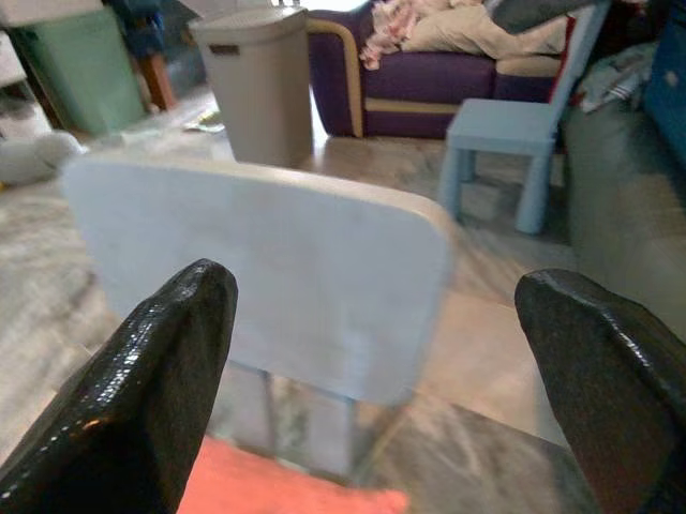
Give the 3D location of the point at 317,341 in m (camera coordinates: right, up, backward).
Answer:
(-0.017, -0.066, -0.331)

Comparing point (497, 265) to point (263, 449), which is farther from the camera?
point (497, 265)

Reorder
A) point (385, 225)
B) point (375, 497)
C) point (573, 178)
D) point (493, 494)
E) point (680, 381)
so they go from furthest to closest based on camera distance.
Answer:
point (573, 178) > point (493, 494) > point (375, 497) > point (385, 225) > point (680, 381)

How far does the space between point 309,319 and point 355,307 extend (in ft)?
0.138

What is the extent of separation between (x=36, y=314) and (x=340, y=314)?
1.168 metres

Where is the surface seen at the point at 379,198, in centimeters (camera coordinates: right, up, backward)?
(2.3, 3.4, -25.9)

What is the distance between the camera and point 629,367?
0.212ft

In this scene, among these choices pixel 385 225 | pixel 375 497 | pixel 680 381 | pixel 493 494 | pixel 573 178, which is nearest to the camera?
pixel 680 381

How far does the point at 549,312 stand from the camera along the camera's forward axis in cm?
8.8

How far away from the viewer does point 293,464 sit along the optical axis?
43.6cm

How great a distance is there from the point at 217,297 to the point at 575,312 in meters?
0.069

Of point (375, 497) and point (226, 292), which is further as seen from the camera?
point (375, 497)

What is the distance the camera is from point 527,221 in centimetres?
119.5

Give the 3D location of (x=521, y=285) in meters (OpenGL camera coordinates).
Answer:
(0.043, -0.007, -0.103)

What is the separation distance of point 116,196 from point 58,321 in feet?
3.197

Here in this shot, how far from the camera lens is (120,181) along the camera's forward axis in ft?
1.105

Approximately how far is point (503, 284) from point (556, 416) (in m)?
1.053

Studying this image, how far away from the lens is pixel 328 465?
16.62 inches

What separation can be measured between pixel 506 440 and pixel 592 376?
849 mm

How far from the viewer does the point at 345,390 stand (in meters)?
0.347

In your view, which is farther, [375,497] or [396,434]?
[396,434]

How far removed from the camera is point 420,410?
2.821ft

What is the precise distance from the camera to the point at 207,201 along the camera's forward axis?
0.309m
